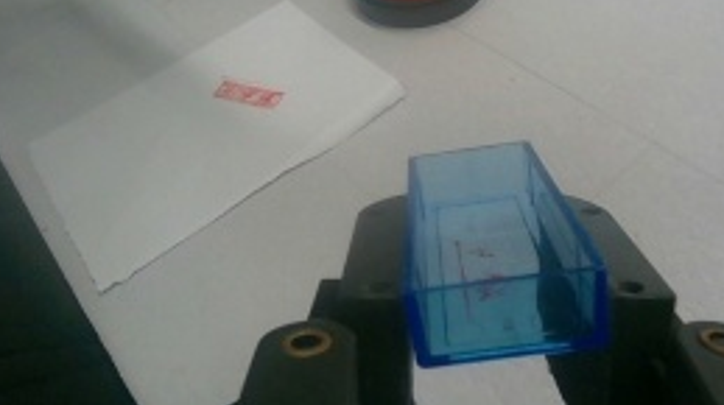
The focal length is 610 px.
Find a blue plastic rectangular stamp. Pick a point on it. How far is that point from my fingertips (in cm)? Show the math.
Where the fingertips would meet: pixel (472, 246), depth: about 11.2 cm
Blue plastic rectangular stamp: pixel (476, 280), depth: about 7.7 cm
Forward = object depth - fingertip depth = 7.7 - 11.2 = -3.5 cm
Right of the fingertips: about -0.2 cm
Down from the fingertips: about 0.2 cm
Total distance = sqrt(forward^2 + right^2 + down^2) = sqrt((-3.5)^2 + (-0.2)^2 + 0.2^2) = 3.5 cm
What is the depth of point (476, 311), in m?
0.076
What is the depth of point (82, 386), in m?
0.209
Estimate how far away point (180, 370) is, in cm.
20.5
